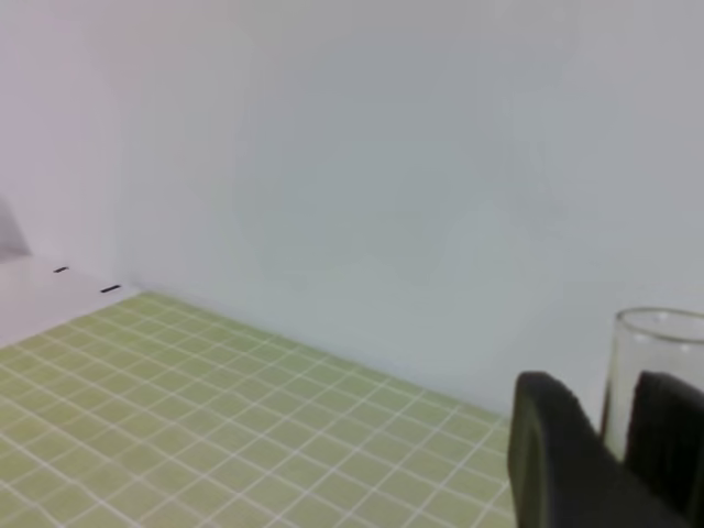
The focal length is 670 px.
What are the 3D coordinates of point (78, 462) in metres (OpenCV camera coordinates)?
(-0.254, 0.175, 0.656)

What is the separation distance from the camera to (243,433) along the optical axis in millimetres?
696

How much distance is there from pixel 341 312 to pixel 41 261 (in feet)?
2.23

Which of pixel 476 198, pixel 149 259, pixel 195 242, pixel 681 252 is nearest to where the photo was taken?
pixel 681 252

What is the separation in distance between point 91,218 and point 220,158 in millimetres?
345

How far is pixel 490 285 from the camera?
0.69 m

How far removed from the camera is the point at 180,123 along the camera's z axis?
907 millimetres

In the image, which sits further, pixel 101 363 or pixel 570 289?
pixel 101 363

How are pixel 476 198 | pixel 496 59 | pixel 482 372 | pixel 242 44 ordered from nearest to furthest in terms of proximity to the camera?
pixel 496 59 < pixel 476 198 < pixel 482 372 < pixel 242 44

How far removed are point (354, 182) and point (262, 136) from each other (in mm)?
145

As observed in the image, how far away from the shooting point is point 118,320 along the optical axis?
0.96 meters

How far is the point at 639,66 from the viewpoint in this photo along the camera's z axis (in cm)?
54.7

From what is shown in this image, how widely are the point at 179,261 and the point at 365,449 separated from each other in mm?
469

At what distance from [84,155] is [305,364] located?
0.53m

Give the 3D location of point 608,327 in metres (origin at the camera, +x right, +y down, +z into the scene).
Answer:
(0.252, 0.042, 0.632)

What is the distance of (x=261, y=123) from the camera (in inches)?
32.25

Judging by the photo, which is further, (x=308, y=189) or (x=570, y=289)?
(x=308, y=189)

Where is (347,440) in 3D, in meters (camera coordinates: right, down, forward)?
(0.007, 0.161, 0.685)

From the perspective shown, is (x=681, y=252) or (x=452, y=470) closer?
(x=681, y=252)

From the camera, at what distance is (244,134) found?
840 mm

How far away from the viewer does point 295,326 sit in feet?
2.92

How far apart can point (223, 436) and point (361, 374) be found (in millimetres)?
192

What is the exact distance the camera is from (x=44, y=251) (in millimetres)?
1236
